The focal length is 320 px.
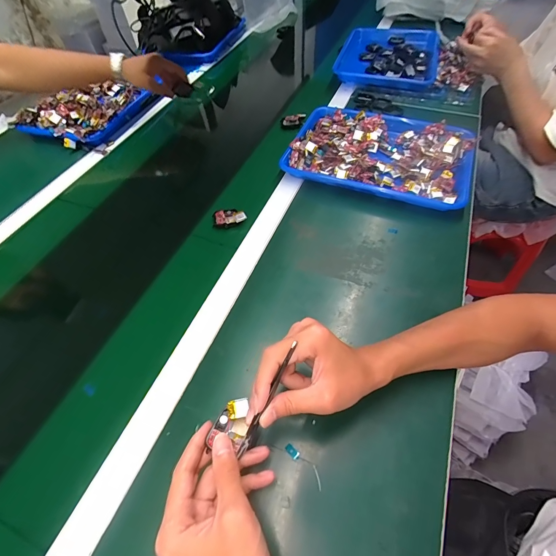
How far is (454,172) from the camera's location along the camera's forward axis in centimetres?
57.7

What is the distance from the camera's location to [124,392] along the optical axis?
447mm

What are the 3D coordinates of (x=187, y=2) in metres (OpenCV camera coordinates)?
(-0.251, -0.759, 0.881)

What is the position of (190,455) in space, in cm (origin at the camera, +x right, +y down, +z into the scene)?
(-7.7, 15.5, 28.0)

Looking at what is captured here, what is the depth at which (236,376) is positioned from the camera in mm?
395

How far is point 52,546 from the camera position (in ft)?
1.00

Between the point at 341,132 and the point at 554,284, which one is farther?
the point at 554,284

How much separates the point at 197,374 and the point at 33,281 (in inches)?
34.33

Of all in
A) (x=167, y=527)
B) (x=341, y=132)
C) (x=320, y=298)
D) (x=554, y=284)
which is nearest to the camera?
(x=167, y=527)

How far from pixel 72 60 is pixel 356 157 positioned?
1.980 feet

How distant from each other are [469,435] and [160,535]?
2.960ft

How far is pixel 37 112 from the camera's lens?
2.344 feet

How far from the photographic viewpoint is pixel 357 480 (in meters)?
0.33

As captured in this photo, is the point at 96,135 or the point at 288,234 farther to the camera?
the point at 96,135

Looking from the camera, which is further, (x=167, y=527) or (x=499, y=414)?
(x=499, y=414)

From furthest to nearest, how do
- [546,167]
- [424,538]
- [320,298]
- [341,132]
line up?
[546,167]
[341,132]
[320,298]
[424,538]

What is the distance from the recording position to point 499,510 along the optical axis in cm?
41.0

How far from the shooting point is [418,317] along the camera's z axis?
43.3 centimetres

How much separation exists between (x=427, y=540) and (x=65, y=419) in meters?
0.43

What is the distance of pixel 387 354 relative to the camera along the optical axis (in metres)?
0.33

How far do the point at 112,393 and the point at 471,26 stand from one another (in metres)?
1.08

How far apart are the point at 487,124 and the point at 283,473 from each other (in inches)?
41.99

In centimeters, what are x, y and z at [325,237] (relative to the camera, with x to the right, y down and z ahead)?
(8.0, -6.8, 53.4)
